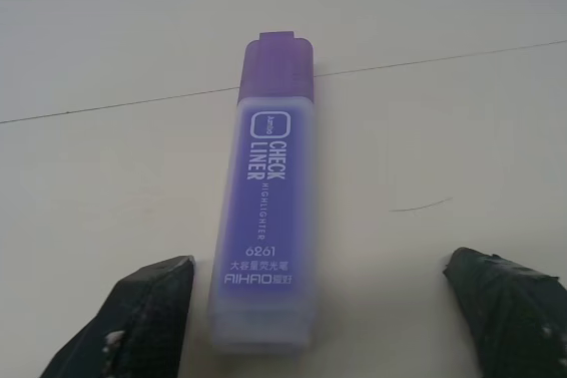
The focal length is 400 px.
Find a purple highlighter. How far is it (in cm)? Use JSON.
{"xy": [265, 187], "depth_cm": 9.8}
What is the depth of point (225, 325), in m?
0.082
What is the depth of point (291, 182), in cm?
9.9
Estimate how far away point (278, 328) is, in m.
0.081
